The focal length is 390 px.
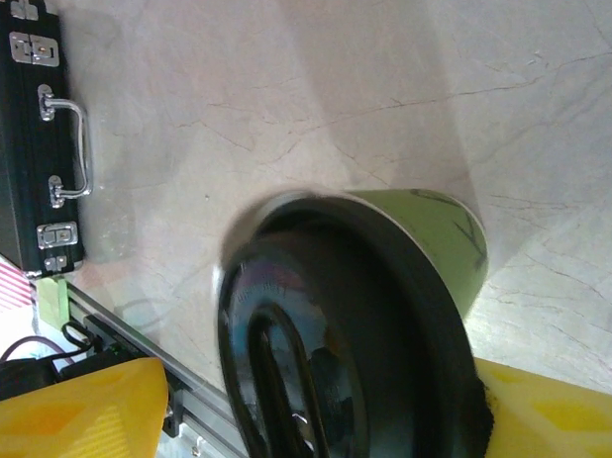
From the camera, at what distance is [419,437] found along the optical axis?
0.078 metres

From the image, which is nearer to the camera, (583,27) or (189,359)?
(583,27)

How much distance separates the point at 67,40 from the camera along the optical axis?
40.9 centimetres

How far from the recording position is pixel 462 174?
19.1cm

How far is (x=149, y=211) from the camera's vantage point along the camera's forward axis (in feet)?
1.213

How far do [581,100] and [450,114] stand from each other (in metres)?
0.052

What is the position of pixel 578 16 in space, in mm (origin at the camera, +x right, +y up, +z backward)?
(107, 84, -154)

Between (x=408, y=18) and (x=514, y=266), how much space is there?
132mm

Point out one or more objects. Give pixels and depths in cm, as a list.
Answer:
- lid [334,359]: 7.9 cm

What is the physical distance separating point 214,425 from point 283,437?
309 mm

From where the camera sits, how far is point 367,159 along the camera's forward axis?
220 millimetres

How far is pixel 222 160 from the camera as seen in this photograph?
0.965 feet

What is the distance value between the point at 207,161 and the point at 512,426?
0.913 feet

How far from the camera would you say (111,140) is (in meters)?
0.390

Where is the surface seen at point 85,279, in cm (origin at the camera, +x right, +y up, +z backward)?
(-28.1, -6.4, -48.8)

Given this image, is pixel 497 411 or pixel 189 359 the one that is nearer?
pixel 497 411

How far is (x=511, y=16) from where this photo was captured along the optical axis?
16.8 centimetres

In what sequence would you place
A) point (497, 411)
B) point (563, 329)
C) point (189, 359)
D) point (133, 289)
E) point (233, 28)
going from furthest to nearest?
point (133, 289), point (189, 359), point (233, 28), point (563, 329), point (497, 411)
